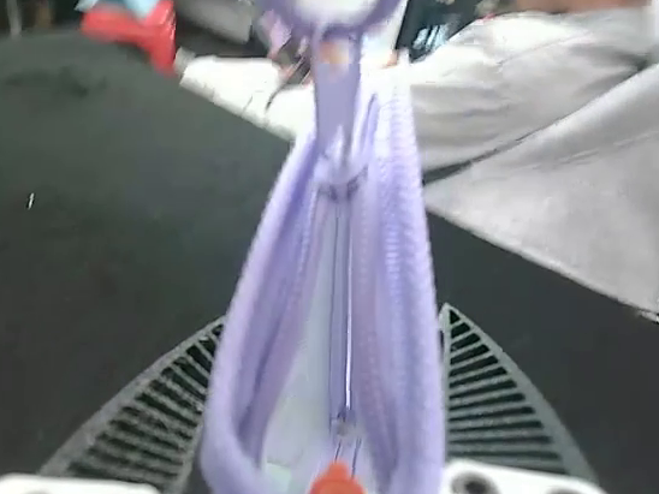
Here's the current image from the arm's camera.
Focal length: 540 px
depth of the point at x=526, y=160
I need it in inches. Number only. 22.7
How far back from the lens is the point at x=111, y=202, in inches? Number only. 16.5
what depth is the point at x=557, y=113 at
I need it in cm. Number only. 56.5
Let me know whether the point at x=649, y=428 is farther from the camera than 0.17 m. yes
